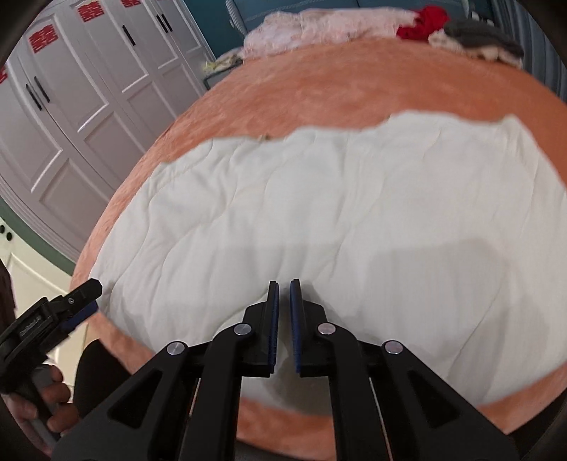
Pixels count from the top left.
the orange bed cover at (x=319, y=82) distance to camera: 46cm
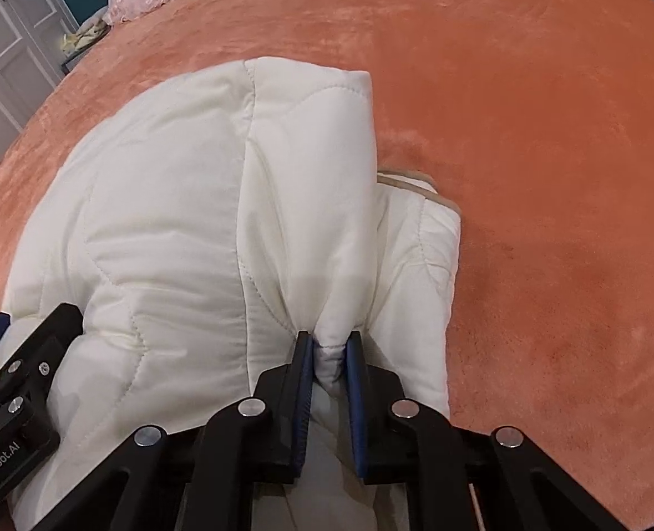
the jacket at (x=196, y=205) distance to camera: 12cm
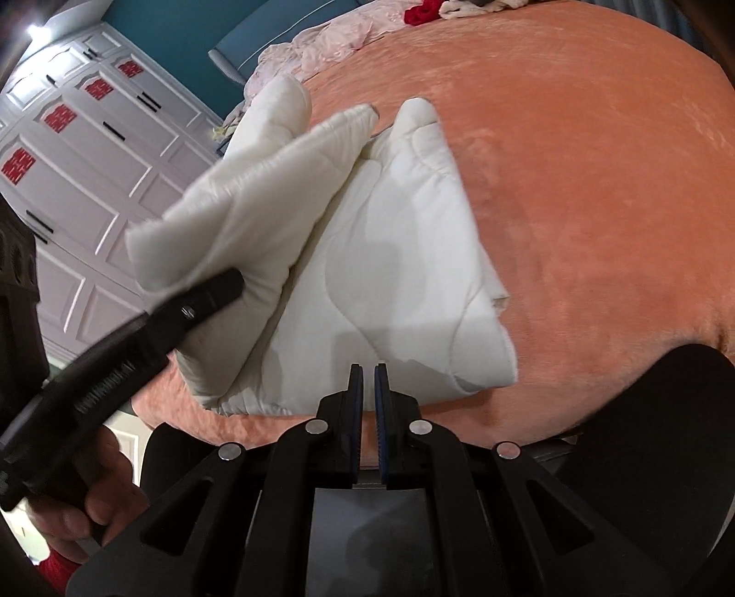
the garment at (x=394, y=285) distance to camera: 15cm
